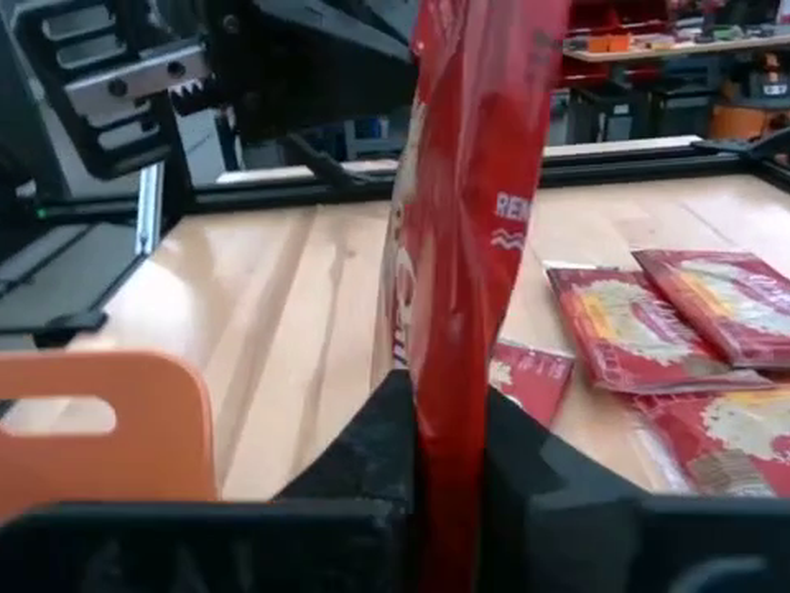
### If the red popcorn bag near (772, 330) were picked up and set down at the red packet near (527, 371), which way would it have moved across the image: left or right?
Left.

### Would a 99 millimeters advance along the gripper axis move the fingertips beyond the level of the red popcorn bag near (772, 330)? Reply YES or NO.
NO.

